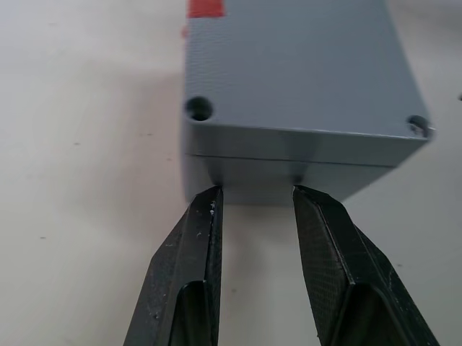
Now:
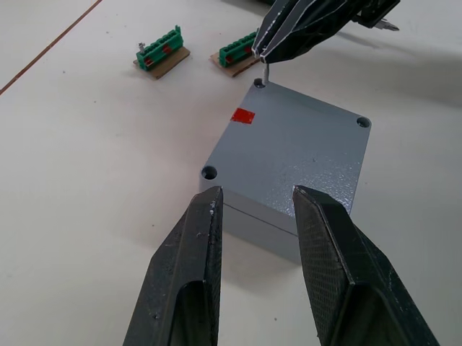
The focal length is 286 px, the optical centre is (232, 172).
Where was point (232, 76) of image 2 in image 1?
out of view
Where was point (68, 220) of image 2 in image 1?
out of view
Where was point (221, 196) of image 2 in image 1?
on the gripper
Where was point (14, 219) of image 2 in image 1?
out of view
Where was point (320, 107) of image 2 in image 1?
out of view
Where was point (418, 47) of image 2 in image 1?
out of view
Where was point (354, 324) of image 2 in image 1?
on the gripper
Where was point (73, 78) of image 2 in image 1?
out of view
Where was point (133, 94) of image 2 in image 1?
out of view
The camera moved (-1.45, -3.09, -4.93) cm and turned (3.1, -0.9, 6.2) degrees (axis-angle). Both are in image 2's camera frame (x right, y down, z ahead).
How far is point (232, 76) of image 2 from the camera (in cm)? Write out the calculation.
Same point in image 1: out of view, so can't triangulate
Depth by eye ≈ 24.5 cm
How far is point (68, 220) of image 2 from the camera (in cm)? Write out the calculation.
Same point in image 1: out of view, so can't triangulate
Depth by eye ≈ 17.7 cm
